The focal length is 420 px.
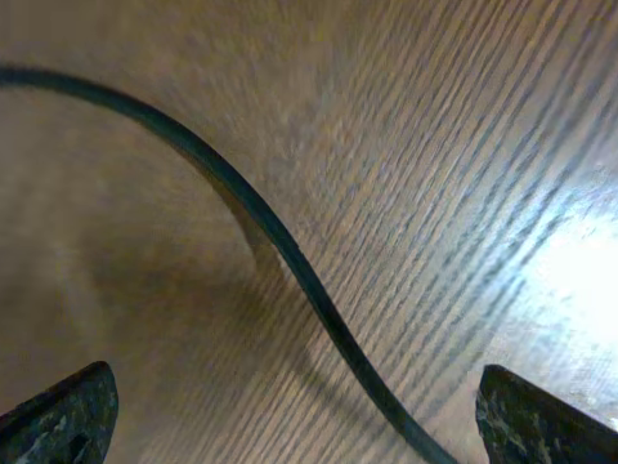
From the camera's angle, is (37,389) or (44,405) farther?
(37,389)

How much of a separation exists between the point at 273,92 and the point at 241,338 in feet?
0.263

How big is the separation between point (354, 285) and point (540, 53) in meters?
0.096

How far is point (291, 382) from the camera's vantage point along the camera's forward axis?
14.0 centimetres

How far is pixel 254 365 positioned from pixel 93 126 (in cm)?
9.2

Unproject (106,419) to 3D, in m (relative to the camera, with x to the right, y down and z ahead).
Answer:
(-0.044, 0.041, 0.089)

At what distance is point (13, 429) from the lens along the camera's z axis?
6.2cm

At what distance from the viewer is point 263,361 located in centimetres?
13.9

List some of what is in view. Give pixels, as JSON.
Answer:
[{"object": "black cord", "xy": [286, 245]}]

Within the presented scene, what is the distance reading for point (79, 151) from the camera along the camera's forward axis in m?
0.129

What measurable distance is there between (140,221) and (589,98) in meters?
0.152

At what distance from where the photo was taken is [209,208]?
0.437ft

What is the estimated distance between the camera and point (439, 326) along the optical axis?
0.142m

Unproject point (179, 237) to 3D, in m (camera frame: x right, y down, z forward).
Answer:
(-0.042, 0.002, 0.133)

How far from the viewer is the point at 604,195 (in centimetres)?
14.2

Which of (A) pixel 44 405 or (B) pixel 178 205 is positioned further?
(B) pixel 178 205

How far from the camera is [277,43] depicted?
0.427 ft
